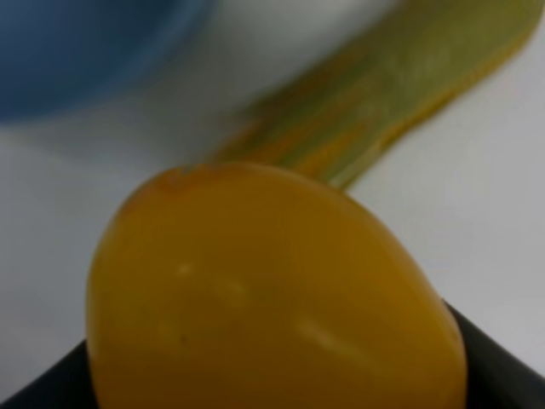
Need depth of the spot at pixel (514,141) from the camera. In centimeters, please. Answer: Roughly 23.4 cm.
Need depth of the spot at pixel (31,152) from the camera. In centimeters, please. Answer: Roughly 26.5 cm.
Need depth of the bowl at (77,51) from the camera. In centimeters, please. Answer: Roughly 22.3 cm.
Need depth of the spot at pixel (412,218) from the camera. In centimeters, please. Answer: Roughly 24.3 cm.
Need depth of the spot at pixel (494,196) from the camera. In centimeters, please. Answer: Roughly 23.8 cm.
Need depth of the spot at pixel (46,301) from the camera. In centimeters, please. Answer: Roughly 27.6 cm.
